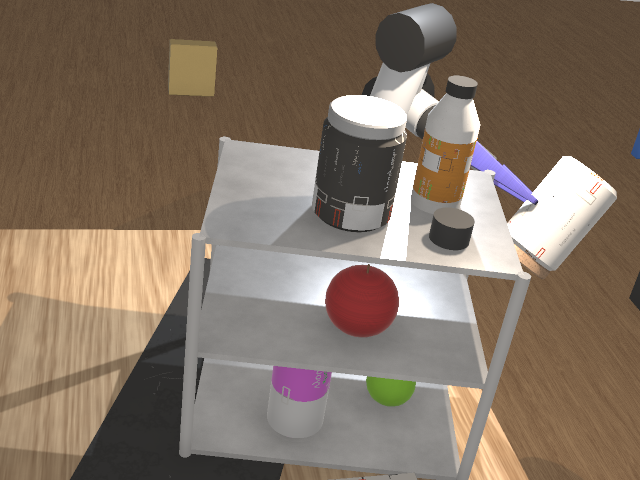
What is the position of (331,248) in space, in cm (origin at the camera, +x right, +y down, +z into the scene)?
(1.1, 0.8, 82.2)

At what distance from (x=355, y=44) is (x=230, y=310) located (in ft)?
11.428

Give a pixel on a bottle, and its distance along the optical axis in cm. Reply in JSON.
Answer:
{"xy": [447, 148], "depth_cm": 86.7}

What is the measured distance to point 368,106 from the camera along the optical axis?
830 mm

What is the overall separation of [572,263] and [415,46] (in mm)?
1753

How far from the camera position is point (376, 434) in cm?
101.2

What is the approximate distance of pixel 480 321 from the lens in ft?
7.766

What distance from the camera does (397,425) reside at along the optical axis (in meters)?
1.029

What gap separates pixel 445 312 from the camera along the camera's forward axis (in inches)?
39.35

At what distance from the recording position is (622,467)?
1949 mm

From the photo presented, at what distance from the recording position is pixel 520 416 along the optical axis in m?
2.053

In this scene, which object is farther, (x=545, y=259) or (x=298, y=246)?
(x=545, y=259)

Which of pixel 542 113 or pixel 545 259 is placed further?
pixel 542 113

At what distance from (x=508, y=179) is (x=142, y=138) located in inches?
85.06

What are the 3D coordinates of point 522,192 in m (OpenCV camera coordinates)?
(0.260, -0.061, 1.097)

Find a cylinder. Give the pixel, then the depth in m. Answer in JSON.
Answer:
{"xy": [451, 228], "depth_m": 0.836}

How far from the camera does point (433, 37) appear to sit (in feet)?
3.677

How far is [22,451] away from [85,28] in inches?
131.65

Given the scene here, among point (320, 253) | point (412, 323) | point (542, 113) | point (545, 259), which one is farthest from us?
point (542, 113)
